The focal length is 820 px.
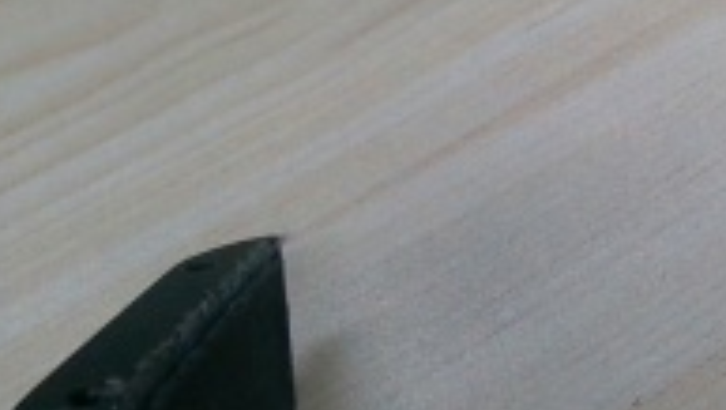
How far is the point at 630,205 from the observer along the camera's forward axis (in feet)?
0.374

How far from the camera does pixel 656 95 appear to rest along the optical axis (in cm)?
12.2

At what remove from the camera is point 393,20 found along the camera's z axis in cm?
13.9

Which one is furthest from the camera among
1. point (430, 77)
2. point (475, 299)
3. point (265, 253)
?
point (430, 77)

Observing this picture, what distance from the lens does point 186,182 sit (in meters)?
0.130

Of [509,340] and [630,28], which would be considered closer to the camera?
[509,340]

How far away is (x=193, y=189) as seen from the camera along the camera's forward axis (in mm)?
129

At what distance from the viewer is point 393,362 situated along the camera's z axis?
110mm

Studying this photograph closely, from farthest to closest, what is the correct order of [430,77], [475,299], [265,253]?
[430,77]
[475,299]
[265,253]

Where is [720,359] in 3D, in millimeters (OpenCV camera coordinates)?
(47, 20, 100)

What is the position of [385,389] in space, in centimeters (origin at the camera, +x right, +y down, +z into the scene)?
(0.3, 2.4, 10.8)

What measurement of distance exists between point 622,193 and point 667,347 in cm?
2.4

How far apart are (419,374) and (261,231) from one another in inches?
1.27

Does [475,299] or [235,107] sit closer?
[475,299]

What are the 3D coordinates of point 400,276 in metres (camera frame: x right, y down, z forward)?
(0.006, 0.010, 0.116)

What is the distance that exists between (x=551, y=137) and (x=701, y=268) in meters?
0.030

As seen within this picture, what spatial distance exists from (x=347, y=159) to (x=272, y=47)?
2.6 centimetres

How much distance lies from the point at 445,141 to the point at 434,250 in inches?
0.73

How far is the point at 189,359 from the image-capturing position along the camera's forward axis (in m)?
0.074

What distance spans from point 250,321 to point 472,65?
0.210 ft

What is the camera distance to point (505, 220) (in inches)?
4.60

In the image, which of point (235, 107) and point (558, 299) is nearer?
point (558, 299)

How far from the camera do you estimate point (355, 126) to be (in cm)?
13.0
